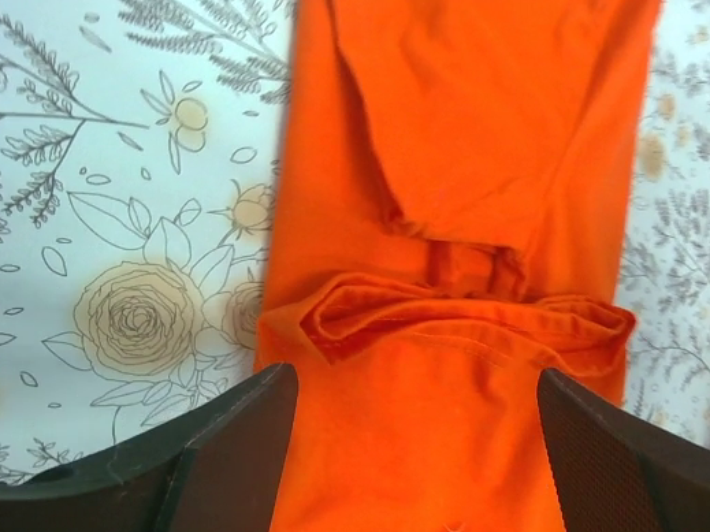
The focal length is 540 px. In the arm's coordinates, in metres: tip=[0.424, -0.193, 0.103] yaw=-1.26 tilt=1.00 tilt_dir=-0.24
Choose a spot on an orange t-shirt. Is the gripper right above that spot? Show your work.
Orange t-shirt: at (460, 144)
Going straight down, the gripper lands at: (322, 356)
Gap right in the picture ~ 0.072 m
Gap up in the picture ~ 0.085 m
Picture right, in the arm's axes = (cos(yaw), sin(yaw)) = (cos(-1.26), sin(-1.26)) = (0.306, -0.952)
Picture up, in the arm's axes = (-sin(yaw), cos(yaw)) = (0.952, 0.306)
Move = gap right * picture right + gap up * picture up = 0.072 * (0.306, -0.952) + 0.085 * (0.952, 0.306) = (0.103, -0.043) m
Goal = tip + move = (0.424, -0.193) + (0.103, -0.043) = (0.527, -0.236) m
Length of the move = sqrt(0.103**2 + (-0.043)**2) = 0.112 m
Lined up (within 0.02 m)? 0.112 >= 0.02, so no
